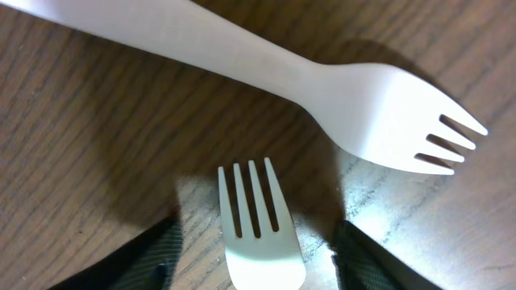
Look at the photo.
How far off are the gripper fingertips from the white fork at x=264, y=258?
From the end effector fingertips to the white fork at x=264, y=258 it is 0.8 centimetres.
